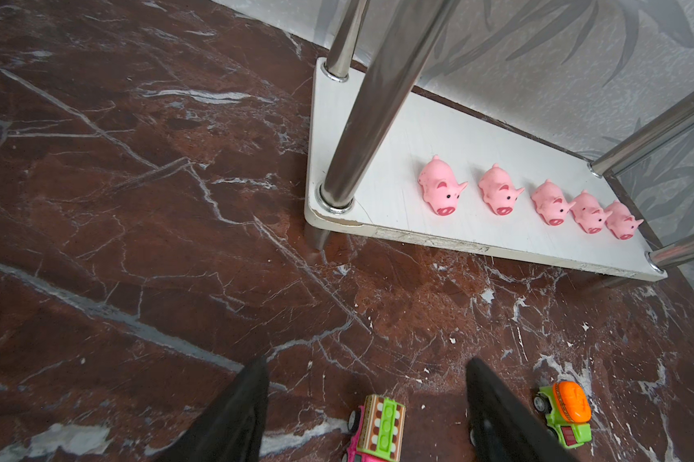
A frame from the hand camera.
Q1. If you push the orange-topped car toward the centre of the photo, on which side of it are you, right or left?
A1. right

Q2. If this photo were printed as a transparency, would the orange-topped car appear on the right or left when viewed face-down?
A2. left

